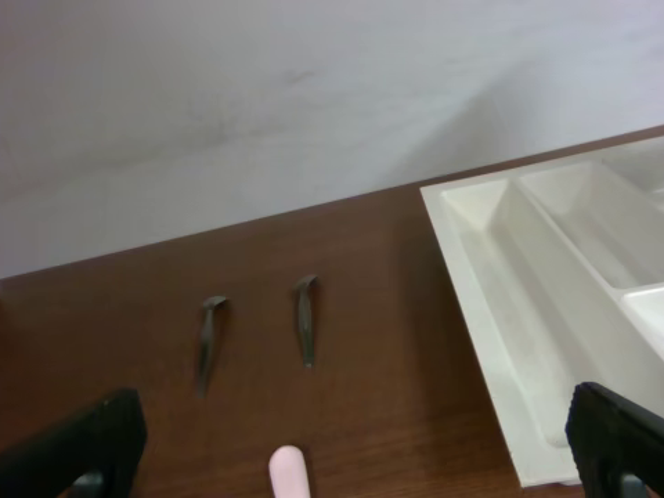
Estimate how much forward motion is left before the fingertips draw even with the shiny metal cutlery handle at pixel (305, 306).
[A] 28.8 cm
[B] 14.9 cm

A

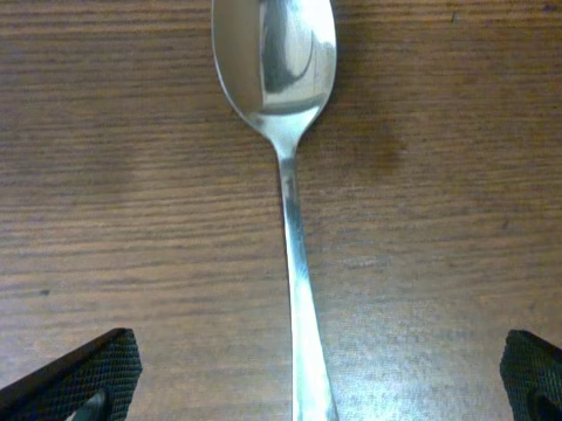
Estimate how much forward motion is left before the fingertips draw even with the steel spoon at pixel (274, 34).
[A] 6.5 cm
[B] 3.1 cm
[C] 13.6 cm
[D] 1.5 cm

A

